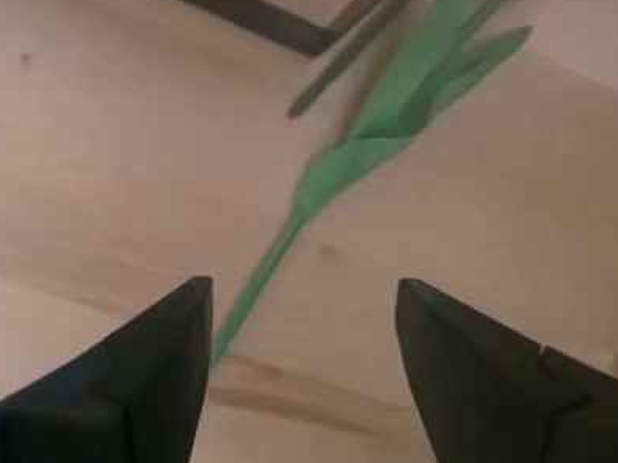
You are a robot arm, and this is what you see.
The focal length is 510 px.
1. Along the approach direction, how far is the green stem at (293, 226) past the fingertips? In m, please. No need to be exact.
0.07
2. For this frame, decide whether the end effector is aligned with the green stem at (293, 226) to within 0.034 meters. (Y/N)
Y
